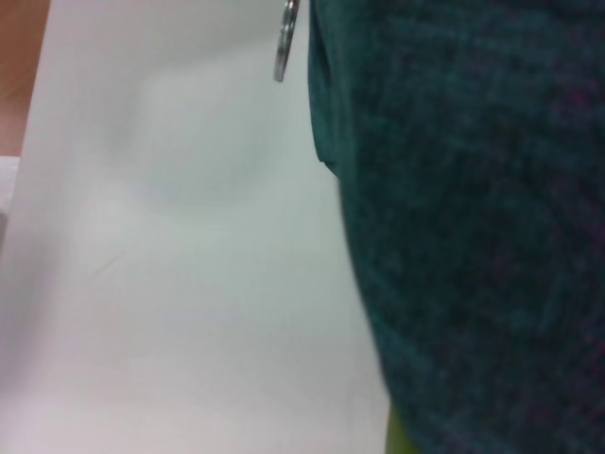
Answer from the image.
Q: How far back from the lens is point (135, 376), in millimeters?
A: Approx. 213 mm.
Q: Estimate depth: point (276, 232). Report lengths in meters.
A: Approx. 0.221 m.
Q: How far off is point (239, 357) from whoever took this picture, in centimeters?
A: Approx. 21.3 cm.
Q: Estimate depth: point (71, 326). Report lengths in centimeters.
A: Approx. 21.8 cm.
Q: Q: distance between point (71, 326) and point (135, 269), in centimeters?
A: Approx. 3.2 cm.
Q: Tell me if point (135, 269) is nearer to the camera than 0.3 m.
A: Yes.
